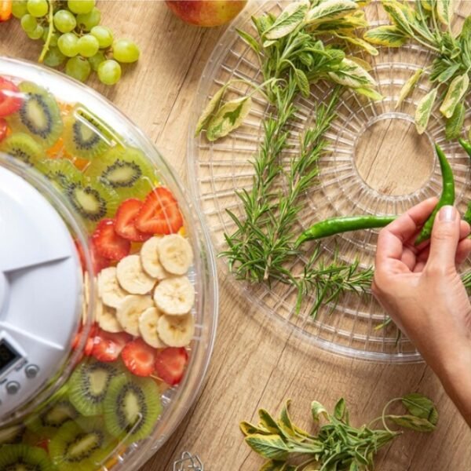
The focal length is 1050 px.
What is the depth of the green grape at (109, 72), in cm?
83.8
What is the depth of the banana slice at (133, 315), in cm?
74.5
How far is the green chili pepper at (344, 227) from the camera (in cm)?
83.5
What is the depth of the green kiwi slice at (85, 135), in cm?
76.6
